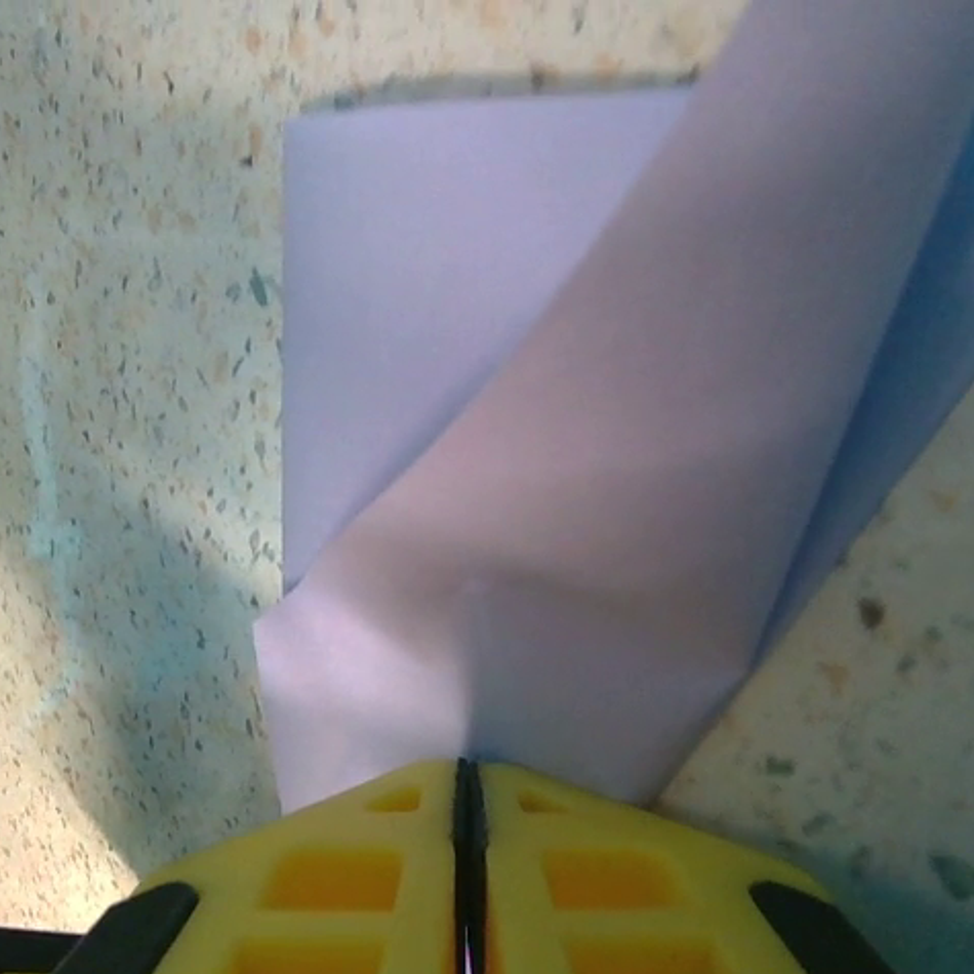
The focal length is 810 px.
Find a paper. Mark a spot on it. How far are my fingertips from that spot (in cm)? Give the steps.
Where the fingertips would meet: pixel (472, 798), depth ~ 9.3 cm
Paper: pixel (587, 322), depth ~ 7.4 cm
Forward = object depth - fingertip depth = 7.4 - 9.3 = -1.9 cm
Right of the fingertips ~ 1.0 cm
Down from the fingertips ~ -5.1 cm
Straight-line distance = sqrt(forward**2 + right**2 + down**2) = sqrt((-1.9)**2 + 1.0**2 + (-5.1)**2) = 5.5 cm
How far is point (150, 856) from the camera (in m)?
0.166
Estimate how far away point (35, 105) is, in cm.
14.0
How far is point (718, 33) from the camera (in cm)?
6.2
